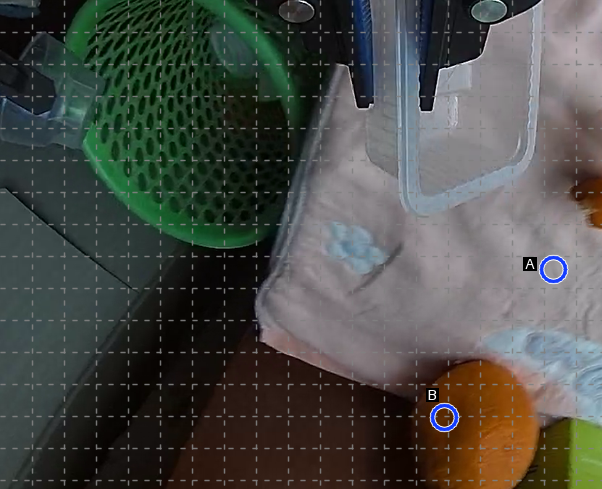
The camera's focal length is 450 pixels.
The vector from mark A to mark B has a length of 5.5 in.
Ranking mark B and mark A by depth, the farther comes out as mark B.
